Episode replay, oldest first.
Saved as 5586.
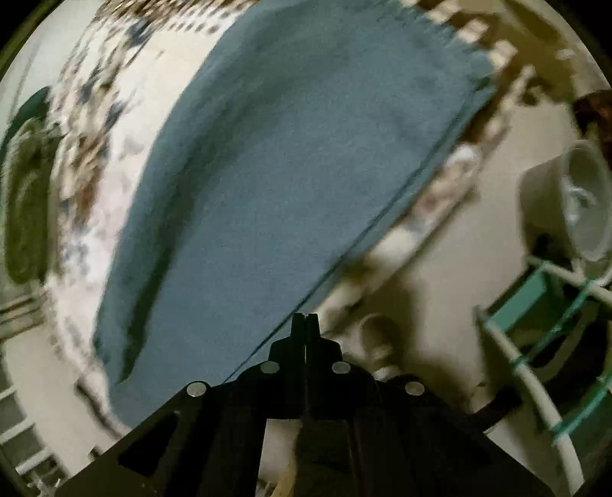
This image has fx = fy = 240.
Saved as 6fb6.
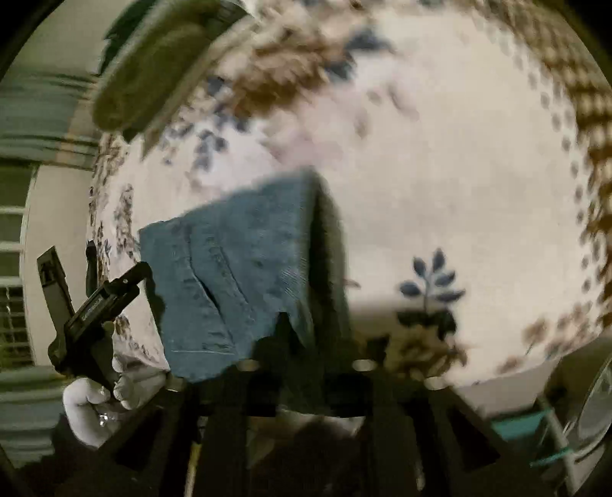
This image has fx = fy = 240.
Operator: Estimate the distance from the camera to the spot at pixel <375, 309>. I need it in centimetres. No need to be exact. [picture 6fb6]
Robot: about 22cm
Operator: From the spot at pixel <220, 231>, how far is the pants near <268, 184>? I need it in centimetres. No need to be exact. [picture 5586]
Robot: about 6cm
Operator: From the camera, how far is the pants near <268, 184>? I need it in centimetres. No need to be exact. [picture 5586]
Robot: about 17cm
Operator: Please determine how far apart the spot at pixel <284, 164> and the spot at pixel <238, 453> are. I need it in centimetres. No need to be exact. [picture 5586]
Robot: about 17cm
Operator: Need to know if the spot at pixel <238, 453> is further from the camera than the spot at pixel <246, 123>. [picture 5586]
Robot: no
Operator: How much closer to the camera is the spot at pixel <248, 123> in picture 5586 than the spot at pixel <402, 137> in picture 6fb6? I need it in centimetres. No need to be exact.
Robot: 3cm
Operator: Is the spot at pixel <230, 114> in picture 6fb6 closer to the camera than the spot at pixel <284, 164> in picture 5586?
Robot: no
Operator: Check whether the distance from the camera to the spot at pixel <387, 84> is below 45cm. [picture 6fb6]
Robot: yes
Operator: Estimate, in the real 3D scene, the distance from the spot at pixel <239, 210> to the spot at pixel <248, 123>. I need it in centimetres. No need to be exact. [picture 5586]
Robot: about 7cm
